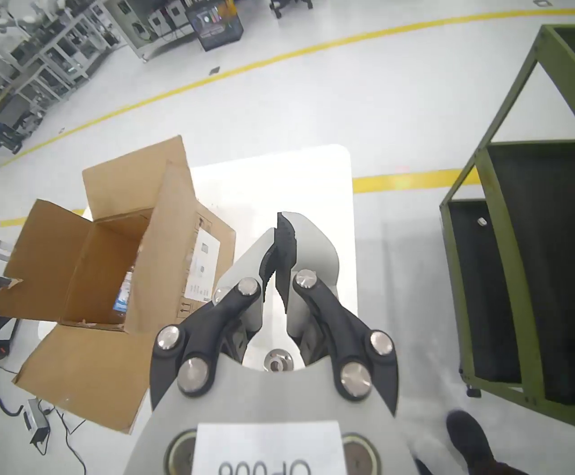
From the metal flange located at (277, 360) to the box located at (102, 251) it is 48.0 cm.
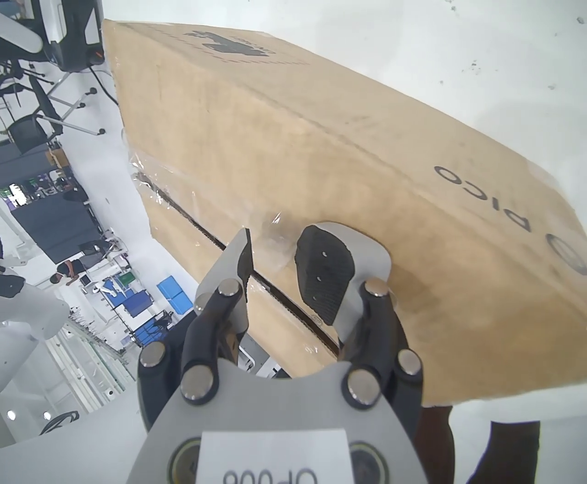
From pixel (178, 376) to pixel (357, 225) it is 7.9 cm.
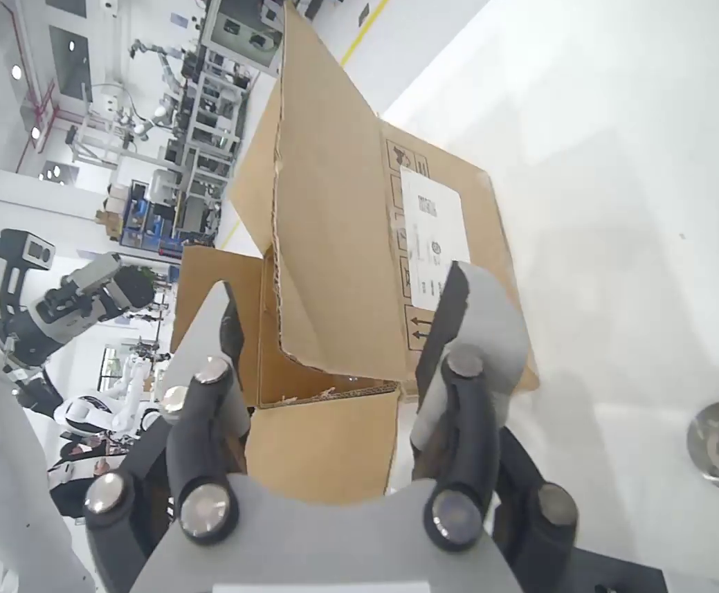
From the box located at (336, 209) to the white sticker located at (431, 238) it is 10.1 cm.
